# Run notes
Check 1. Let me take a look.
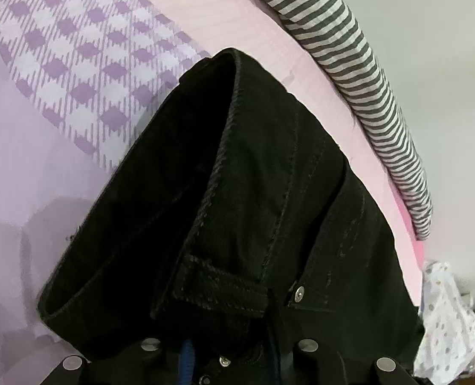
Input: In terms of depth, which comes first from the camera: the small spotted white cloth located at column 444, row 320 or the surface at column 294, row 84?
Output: The closer one is the surface at column 294, row 84.
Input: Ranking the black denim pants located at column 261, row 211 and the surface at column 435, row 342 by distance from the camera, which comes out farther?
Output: It's the surface at column 435, row 342.
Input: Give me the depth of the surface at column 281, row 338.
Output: Looks like 79 millimetres.
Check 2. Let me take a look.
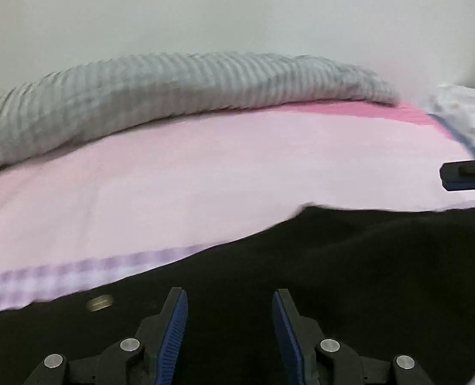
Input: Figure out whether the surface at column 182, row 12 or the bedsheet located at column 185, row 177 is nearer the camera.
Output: The bedsheet located at column 185, row 177 is the nearer one.
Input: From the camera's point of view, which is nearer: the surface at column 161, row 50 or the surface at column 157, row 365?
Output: Closer: the surface at column 157, row 365
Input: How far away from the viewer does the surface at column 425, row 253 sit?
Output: 209 millimetres, roughly.
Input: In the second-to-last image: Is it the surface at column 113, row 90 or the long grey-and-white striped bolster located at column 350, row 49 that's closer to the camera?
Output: The nearer one is the surface at column 113, row 90.
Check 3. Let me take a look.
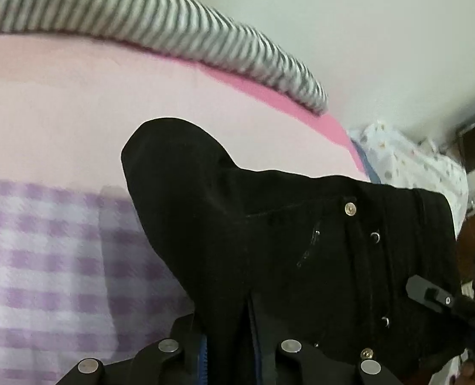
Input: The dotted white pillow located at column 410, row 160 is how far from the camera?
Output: Estimated at 888 millimetres.
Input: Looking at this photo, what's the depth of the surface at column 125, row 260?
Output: Maybe 171 millimetres.
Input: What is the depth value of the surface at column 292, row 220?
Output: Its depth is about 166 millimetres.
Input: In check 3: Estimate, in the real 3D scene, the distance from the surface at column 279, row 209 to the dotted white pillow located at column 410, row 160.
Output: Close to 999 millimetres.
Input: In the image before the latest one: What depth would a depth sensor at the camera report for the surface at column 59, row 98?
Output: Roughly 272 millimetres.
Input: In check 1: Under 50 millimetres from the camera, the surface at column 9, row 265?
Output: Nope
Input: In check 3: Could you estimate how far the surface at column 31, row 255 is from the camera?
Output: Estimated at 129 millimetres.
